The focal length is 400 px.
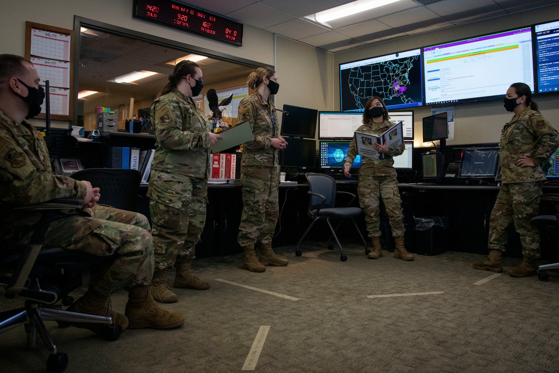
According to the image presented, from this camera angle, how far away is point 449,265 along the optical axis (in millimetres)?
3551

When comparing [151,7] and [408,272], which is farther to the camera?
[151,7]

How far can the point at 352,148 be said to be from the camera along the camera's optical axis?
417cm

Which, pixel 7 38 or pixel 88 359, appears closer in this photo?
pixel 88 359

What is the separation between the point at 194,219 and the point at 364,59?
3.73 meters

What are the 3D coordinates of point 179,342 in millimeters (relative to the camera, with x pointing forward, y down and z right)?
(1745, 672, -431)

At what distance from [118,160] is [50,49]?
107 cm

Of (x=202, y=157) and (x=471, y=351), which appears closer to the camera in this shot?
(x=471, y=351)

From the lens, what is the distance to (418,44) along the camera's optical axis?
504cm

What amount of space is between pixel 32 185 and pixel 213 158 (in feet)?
8.31

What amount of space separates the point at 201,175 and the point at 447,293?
1722 mm

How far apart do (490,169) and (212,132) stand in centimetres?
279

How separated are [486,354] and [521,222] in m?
1.85

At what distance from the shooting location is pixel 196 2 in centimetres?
409

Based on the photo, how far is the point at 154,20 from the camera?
3.85 meters

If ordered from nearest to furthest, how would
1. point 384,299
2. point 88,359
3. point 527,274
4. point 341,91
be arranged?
point 88,359 < point 384,299 < point 527,274 < point 341,91

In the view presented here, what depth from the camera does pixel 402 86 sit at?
198 inches

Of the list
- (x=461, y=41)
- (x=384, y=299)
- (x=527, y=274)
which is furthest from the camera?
(x=461, y=41)

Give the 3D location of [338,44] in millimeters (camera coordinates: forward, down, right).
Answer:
(5445, -1913, 791)

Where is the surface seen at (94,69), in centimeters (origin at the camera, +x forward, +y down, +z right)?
(442, -128, -202)

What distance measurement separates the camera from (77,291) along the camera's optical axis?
2652 mm

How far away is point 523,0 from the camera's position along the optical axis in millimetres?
4102

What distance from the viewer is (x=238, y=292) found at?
8.54ft
